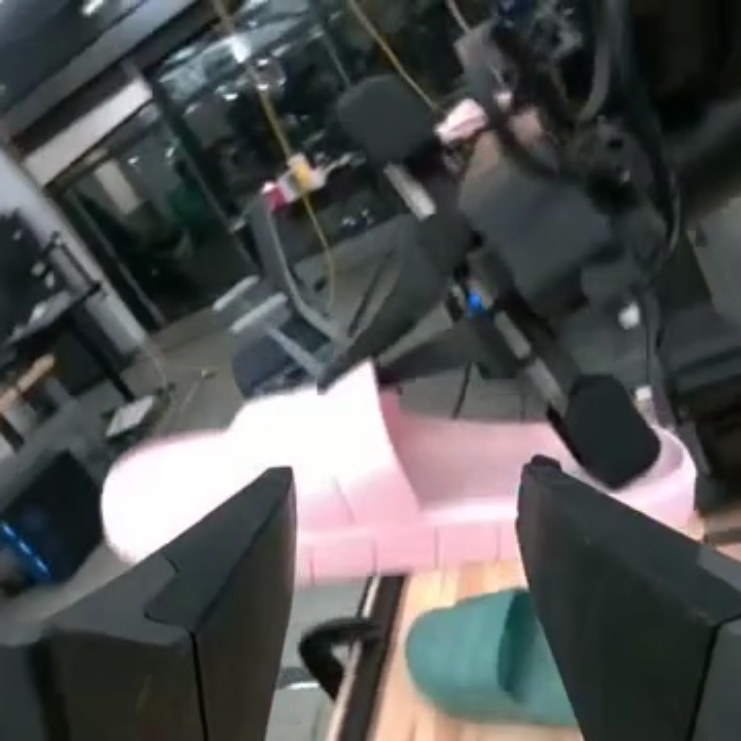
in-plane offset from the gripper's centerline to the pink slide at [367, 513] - 0 millimeters to the left, 79 millimeters down
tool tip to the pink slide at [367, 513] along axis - 124 millimeters
